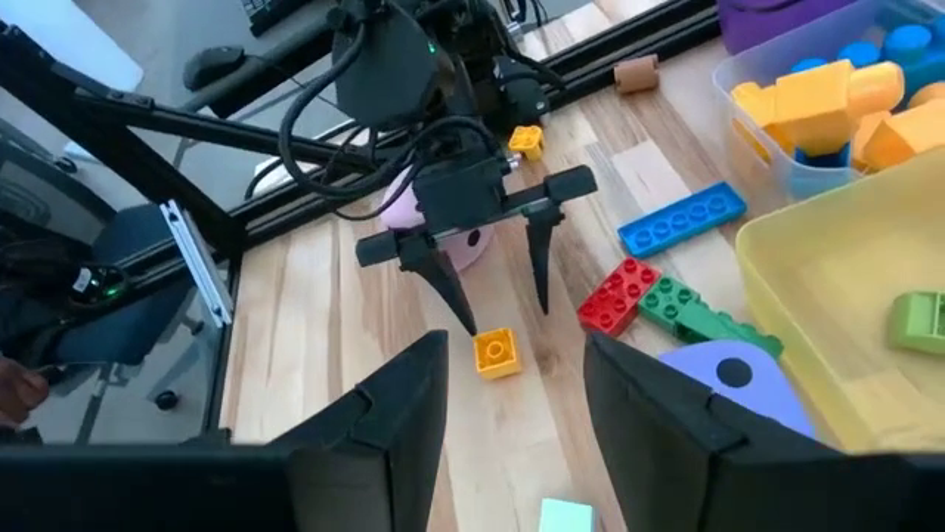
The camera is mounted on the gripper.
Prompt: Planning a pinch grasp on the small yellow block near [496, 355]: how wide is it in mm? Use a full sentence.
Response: A gripper closing on the small yellow block near [496, 355] needs an opening of about 33 mm.

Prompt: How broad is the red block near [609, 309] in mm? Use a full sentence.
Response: The real width of the red block near [609, 309] is roughly 34 mm.

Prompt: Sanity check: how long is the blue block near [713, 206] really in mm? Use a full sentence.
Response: The longest measurement of the blue block near [713, 206] is around 95 mm.

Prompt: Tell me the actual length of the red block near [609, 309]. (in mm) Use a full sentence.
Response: Measured along its longest side, the red block near [609, 309] is about 67 mm.

